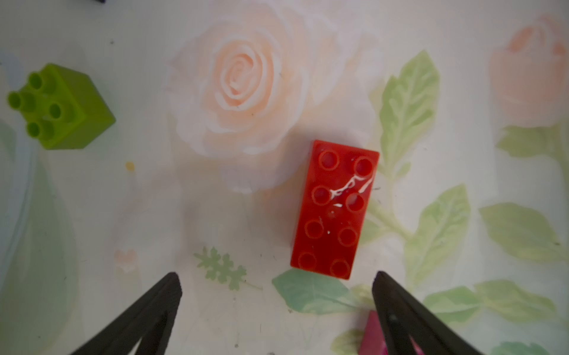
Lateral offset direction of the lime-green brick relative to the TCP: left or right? left
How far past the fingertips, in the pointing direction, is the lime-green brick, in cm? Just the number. 4.9
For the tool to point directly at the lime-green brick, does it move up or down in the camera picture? up
